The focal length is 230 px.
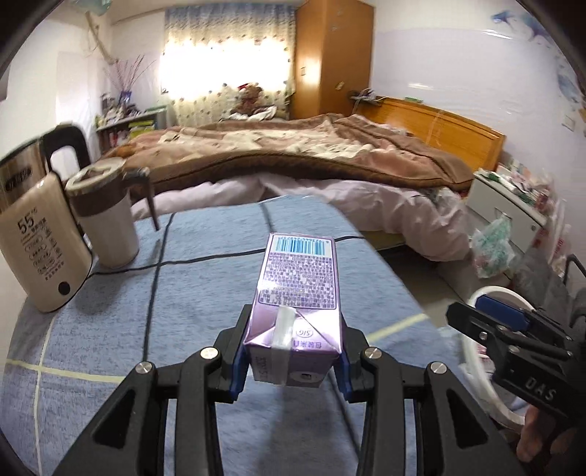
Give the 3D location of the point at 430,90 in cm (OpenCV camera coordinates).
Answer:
(106.1, -121.7, 111.5)

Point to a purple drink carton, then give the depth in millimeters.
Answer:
[299, 293], 94 millimeters

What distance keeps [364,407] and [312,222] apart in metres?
0.273

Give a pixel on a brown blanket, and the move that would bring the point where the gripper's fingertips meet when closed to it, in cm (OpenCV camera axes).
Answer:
(311,147), offset (10.6, -53.5, 85.8)

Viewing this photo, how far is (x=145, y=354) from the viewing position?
0.165 m

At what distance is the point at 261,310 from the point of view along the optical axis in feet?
0.282

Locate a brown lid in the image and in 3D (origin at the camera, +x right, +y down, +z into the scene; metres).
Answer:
(100, 193), at (-0.216, -0.067, 0.185)

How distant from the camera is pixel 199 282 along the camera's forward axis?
0.244 metres

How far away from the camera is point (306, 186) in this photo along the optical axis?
57.8 cm

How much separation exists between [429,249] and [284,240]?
86.5 cm

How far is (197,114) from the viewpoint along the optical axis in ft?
6.589

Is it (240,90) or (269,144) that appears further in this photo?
(240,90)

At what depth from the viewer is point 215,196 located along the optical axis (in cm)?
50.1

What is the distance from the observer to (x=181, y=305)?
216mm

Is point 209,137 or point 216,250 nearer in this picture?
point 216,250

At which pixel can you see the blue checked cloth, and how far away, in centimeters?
[183,293], 23.0 centimeters

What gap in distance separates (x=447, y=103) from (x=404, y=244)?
1.245m

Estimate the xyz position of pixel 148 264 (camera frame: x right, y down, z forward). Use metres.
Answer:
(-0.190, 0.016, 0.261)

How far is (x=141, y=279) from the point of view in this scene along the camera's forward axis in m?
0.237

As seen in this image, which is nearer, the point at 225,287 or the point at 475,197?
the point at 225,287

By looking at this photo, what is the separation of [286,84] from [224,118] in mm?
820
